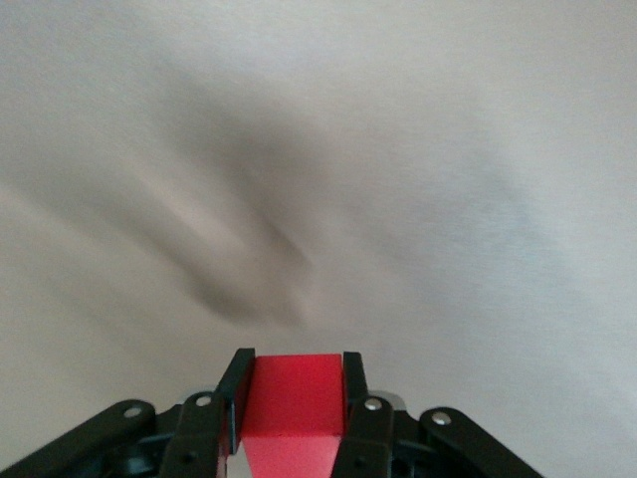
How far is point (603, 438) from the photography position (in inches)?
9.42

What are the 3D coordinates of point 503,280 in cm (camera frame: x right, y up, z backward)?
(8.8, -1.8, -18.7)

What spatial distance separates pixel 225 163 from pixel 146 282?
7.5 cm

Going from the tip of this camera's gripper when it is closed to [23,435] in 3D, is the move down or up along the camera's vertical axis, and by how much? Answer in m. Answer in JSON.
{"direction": "down", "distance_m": 0.063}

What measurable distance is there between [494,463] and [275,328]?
131mm

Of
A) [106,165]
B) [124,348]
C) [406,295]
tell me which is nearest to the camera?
[106,165]

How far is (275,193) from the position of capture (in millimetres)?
170

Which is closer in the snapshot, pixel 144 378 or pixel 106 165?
pixel 106 165

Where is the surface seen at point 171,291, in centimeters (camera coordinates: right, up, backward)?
(-7.5, -2.4, -19.4)

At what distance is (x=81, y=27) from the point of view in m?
0.15

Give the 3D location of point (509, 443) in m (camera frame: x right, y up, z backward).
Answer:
(0.119, -0.128, -0.243)

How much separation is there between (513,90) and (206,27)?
121mm

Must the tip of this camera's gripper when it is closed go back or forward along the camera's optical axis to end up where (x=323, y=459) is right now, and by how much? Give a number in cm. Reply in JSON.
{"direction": "back", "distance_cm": 4.4}

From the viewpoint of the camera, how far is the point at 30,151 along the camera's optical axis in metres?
0.16

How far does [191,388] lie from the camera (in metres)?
0.23

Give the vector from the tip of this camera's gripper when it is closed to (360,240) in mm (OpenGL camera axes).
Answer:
(28, 64, -14)

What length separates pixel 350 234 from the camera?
0.581 ft

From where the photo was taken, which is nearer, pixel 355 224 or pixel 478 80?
pixel 478 80

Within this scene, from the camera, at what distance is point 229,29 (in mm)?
146

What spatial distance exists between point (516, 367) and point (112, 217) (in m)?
0.22

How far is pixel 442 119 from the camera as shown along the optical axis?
0.16 meters

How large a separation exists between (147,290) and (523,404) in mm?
221

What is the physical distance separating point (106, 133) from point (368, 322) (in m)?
0.15

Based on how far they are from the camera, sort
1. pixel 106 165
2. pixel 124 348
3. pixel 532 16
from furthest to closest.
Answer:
pixel 124 348
pixel 106 165
pixel 532 16

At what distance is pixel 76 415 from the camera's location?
0.24 meters

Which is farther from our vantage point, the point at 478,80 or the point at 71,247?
the point at 71,247

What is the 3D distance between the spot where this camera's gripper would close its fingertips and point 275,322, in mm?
45
